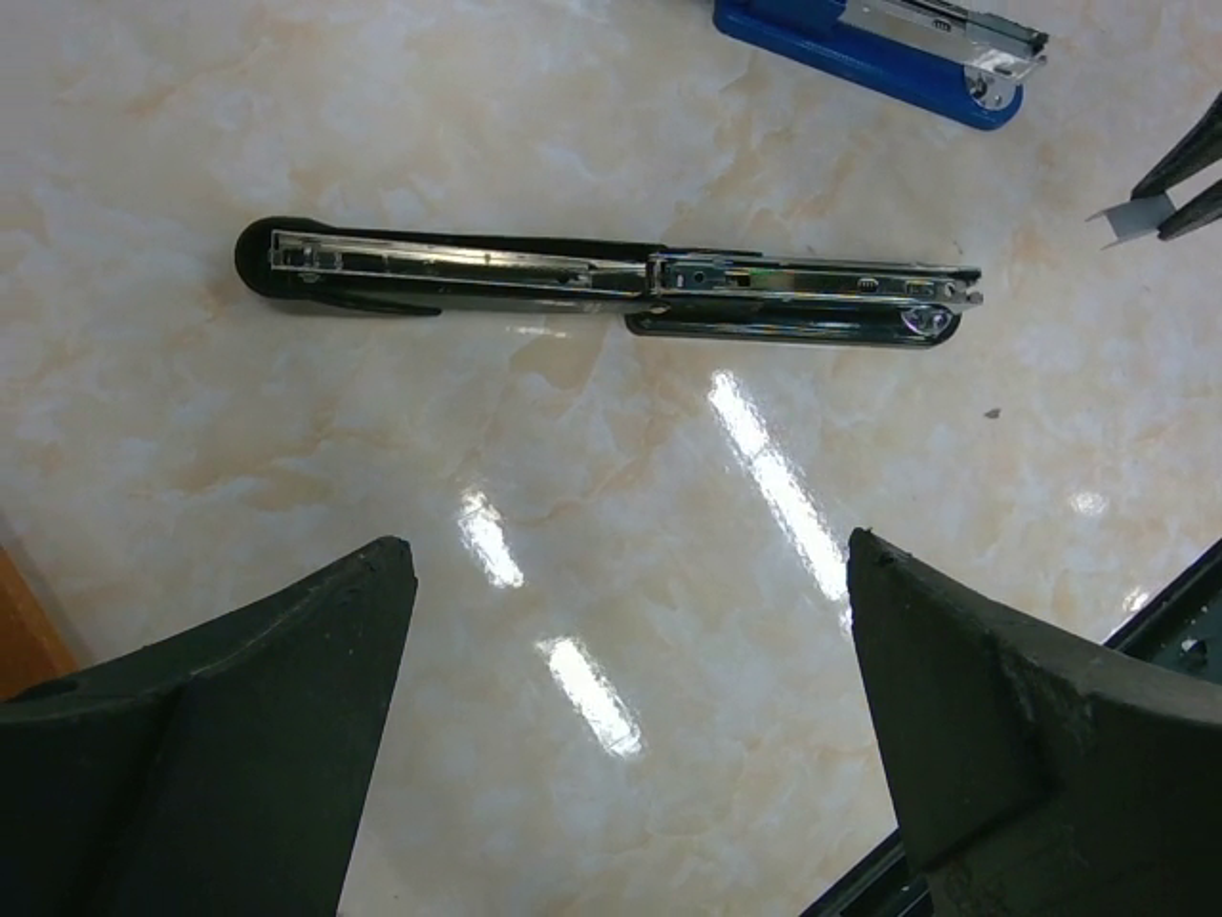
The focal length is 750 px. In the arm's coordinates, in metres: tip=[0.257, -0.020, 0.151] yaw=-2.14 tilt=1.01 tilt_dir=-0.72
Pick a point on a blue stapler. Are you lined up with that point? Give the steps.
Blue stapler: pixel (957, 62)
Spot straight below the gripper: (546, 553)
Offset right in the picture ≈ 0.177 m
Offset up in the picture ≈ 0.213 m
Picture right, in the arm's axes = (cos(yaw), sin(yaw)) = (cos(-2.14), sin(-2.14)) = (-0.539, -0.842)
Picture up, in the arm's axes = (-sin(yaw), cos(yaw)) = (0.842, -0.539)
Move = offset right · picture right + offset up · picture up = 0.177 · (-0.539, -0.842) + 0.213 · (0.842, -0.539) = (0.084, -0.264) m
New position = tip + move = (0.257, -0.020) + (0.084, -0.264) = (0.341, -0.284) m
Length of the move = √(0.084² + (-0.264)²) = 0.277 m
Lined up (within 0.02 m)? 0.277 ≥ 0.02, so no
